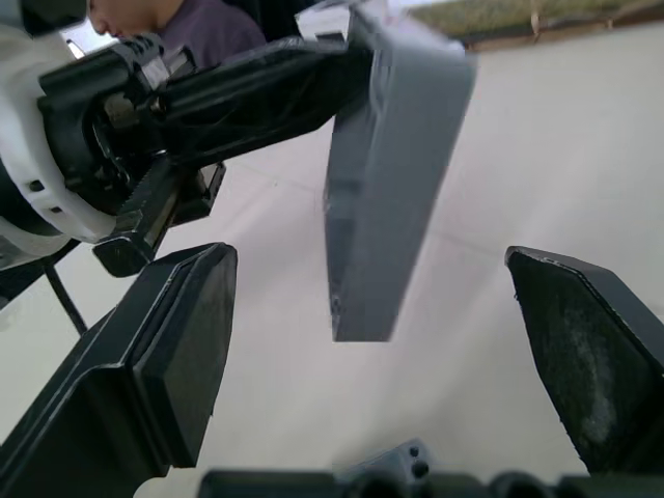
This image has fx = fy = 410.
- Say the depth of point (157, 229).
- Maybe 11.4 cm.
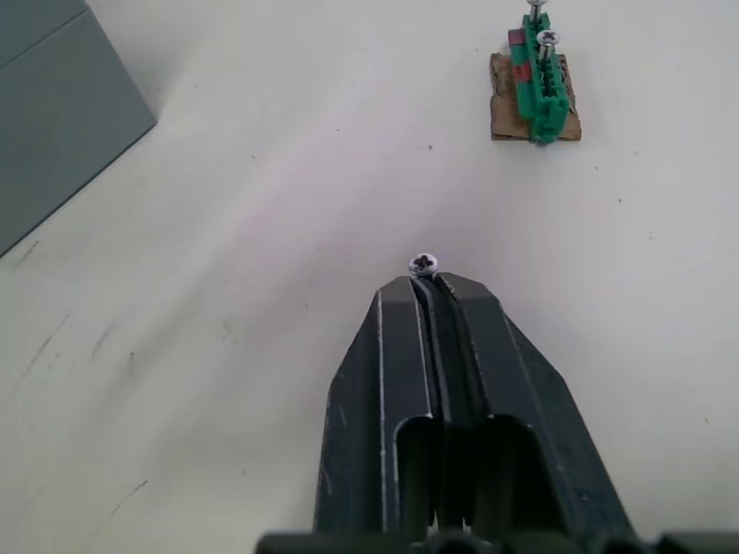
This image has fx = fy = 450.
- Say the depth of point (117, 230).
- Maybe 13.2 cm.
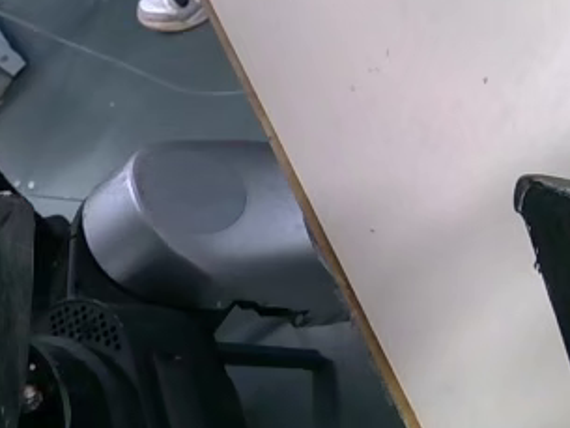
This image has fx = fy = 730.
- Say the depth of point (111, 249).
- Maybe 35.4 cm.
